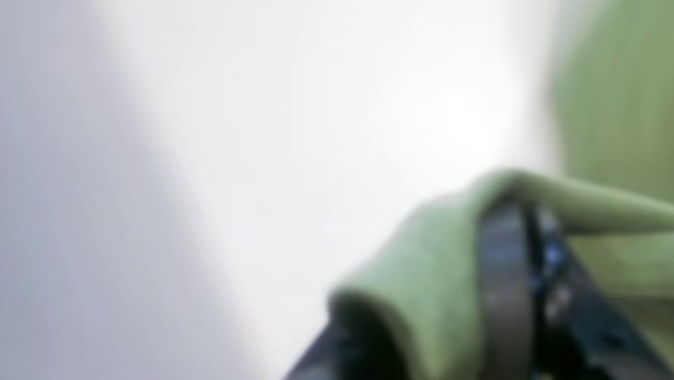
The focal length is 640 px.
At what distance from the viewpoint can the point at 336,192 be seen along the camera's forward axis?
0.273 m

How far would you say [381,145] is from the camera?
0.273 meters

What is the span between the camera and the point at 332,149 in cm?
27.8

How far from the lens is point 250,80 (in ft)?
0.965

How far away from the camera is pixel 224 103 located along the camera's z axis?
0.294 meters

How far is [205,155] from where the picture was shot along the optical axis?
29.0cm
